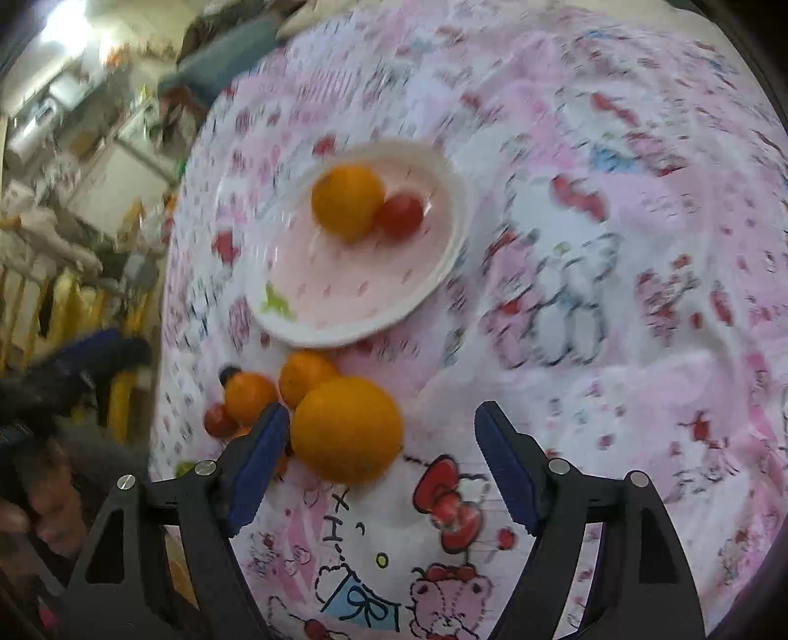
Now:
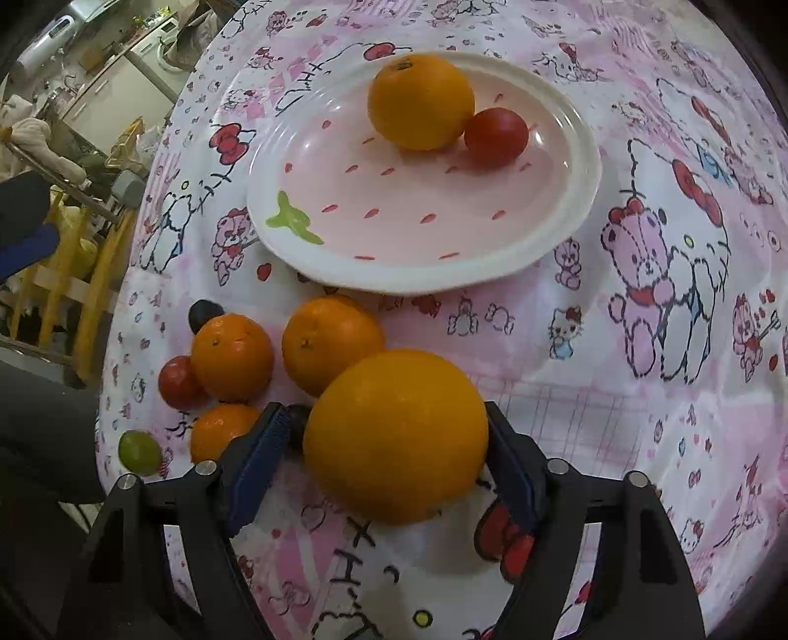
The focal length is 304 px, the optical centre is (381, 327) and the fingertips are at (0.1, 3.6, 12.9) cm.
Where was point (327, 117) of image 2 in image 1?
[291, 220]
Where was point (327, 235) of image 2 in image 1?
[299, 312]
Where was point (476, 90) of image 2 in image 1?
[389, 176]
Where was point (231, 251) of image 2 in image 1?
[241, 330]
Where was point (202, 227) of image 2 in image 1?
[218, 314]
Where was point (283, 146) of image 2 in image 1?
[264, 248]
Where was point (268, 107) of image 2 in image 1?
[249, 211]
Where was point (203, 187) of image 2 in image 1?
[213, 283]
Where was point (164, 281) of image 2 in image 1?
[198, 355]
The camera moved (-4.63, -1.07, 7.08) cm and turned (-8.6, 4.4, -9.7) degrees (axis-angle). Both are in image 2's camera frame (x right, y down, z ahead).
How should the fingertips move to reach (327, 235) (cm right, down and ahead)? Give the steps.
Same point in image 1: (299, 312)
Lens distortion: small
Corrected for the turn = (299, 312) rotated by (8.6, -4.4, 9.7) degrees = (279, 248)
Disparity in x = 279 − 327 = -48 px
Pixels from centre = 279 − 381 = -102 px
Depth = (focal length × move right − pixels from centre × move ahead) / disparity = (304 × (-4.63) − (-102) × 7.08) / (-48) = (-1407.52 − (-722.16)) / (-48) = -685.36 / (-48) = 14.3 cm
Right of the camera ≈ -2.7 cm
Down from the camera ≈ -4.5 cm
From the fingertips = (right, down, depth) − fingertips = (-2.7, -4.5, 14.3) − (0.1, 3.6, 12.9) = (-2.8, -8.1, 1.4) cm
Is that point where the fingertips would close? no
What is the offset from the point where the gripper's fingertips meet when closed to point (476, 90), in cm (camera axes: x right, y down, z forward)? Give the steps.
Same point in image 1: (389, 176)
Lens distortion: too large to triangulate
Depth ≈ 15.2 cm
Right of the camera ≈ 6.5 cm
Down from the camera ≈ -16.1 cm
From the fingertips = (right, down, depth) − fingertips = (6.5, -16.1, 15.2) − (0.1, 3.6, 12.9) = (6.4, -19.7, 2.3) cm
Is that point where the fingertips would close? no
